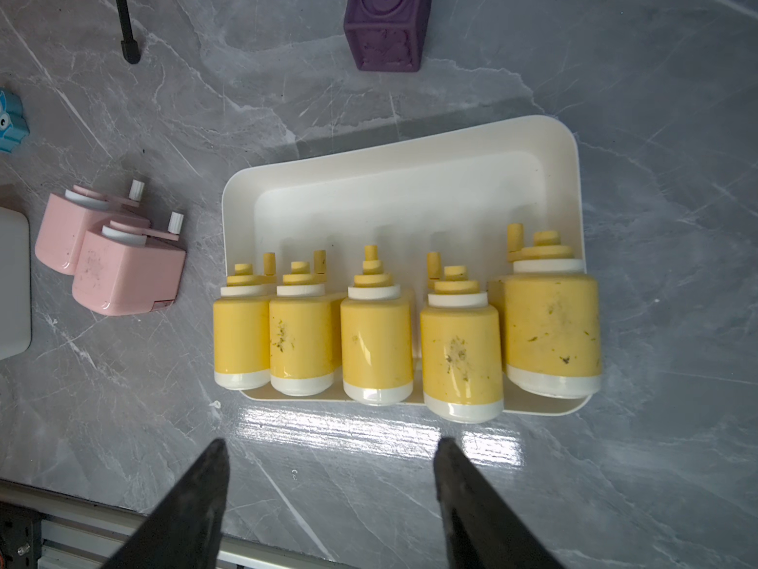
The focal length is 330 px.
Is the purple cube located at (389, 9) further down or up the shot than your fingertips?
Up.
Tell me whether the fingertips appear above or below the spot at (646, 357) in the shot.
Below.
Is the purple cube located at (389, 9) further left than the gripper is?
Nope.
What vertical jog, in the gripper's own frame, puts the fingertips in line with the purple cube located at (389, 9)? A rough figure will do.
Up by 0.14 metres.
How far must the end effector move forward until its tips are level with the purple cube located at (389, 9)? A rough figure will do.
0.23 metres.
